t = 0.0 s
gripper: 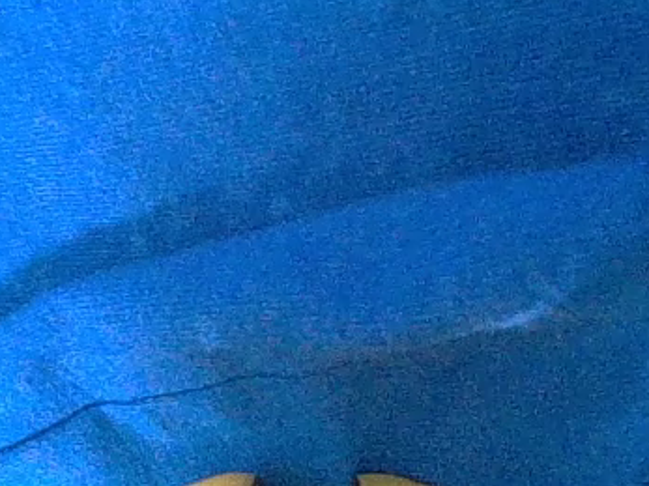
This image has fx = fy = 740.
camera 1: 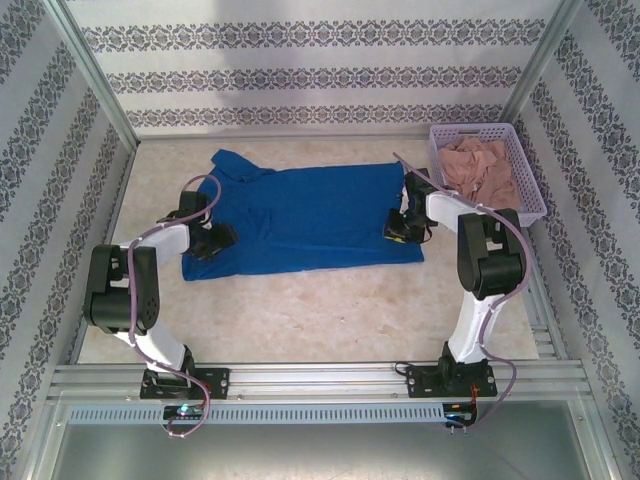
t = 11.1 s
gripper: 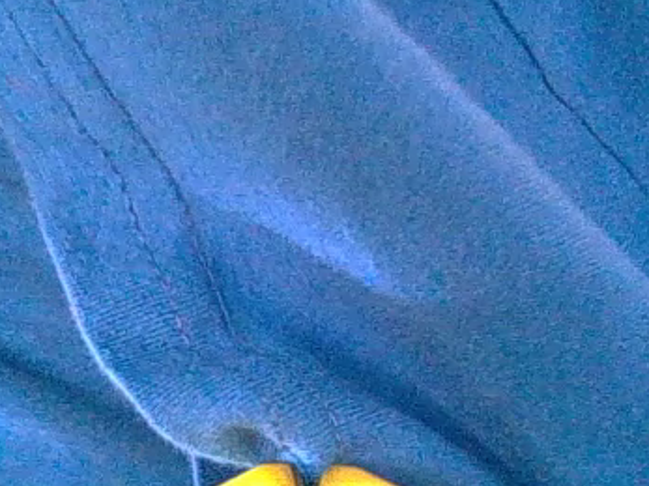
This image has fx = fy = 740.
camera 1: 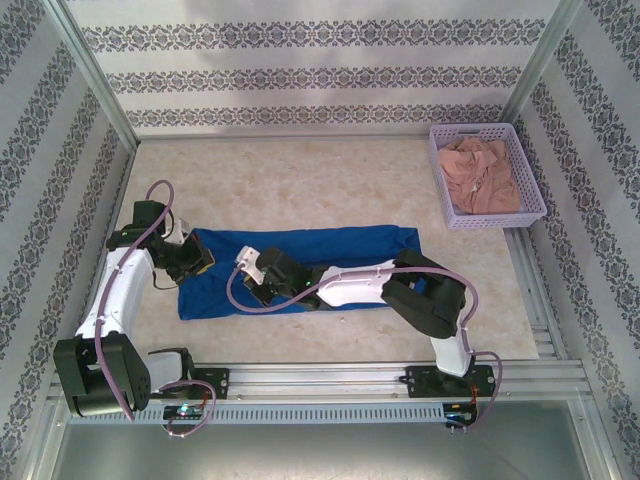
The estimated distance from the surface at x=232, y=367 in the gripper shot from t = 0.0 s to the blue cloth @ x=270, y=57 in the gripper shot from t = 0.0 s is 3.6 cm.
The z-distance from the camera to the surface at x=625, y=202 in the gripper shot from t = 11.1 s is 15.7 cm.
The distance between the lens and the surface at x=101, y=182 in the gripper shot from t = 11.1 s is 11.1 cm.
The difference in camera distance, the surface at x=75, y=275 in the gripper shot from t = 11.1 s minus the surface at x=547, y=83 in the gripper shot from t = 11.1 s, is -6.1 cm.
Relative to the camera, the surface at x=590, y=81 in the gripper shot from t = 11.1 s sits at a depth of 17.0 cm.
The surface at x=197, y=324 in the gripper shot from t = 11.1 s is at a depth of 11.0 cm.
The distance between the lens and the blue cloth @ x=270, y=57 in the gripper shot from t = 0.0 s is 7.8 cm.
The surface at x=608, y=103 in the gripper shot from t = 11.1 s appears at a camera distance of 16.7 cm.
